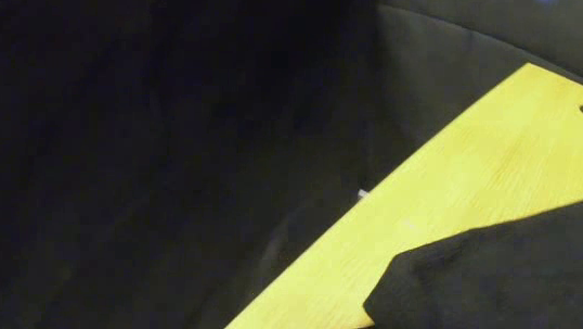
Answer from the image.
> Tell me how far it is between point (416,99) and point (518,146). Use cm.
63.0
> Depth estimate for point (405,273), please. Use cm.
14.2
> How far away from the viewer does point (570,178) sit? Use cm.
19.7
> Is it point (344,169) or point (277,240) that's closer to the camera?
point (277,240)
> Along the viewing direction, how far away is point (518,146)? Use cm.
23.3
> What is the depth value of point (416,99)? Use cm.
82.6
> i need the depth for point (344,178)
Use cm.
89.0
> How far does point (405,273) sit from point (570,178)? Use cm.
17.5
